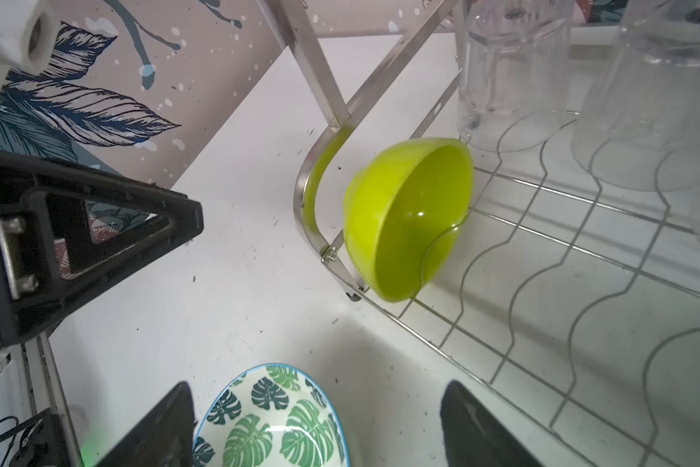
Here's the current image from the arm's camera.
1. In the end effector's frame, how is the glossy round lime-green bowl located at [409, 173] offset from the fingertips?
The TCP reaches the glossy round lime-green bowl located at [409, 173] after a tool-frame translation of 5.3 cm to the right, 3.2 cm up and 10.4 cm forward.
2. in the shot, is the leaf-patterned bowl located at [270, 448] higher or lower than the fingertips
In the shot, the leaf-patterned bowl located at [270, 448] appears lower than the fingertips.
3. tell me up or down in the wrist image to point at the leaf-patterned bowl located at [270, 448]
Shift down, then it points at the leaf-patterned bowl located at [270, 448].
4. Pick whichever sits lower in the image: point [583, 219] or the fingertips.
In the image, the fingertips appear lower than point [583, 219].
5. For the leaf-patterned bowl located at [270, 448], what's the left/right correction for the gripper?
3.7 cm to the left or so.
